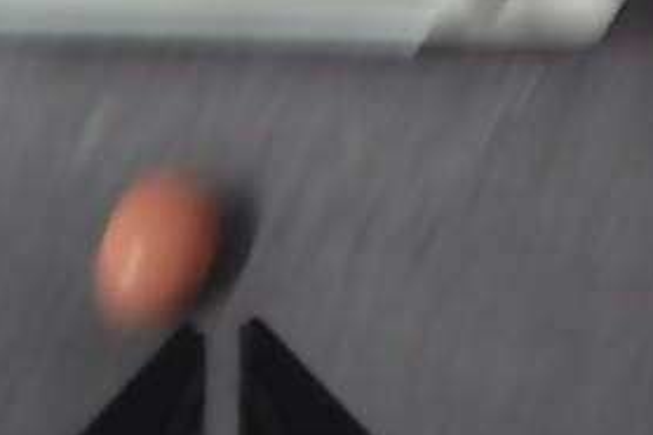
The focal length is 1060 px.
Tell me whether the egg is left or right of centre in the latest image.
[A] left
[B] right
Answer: A
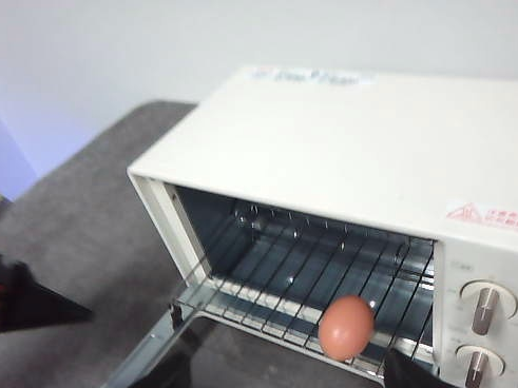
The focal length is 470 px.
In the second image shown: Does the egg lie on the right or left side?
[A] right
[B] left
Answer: A
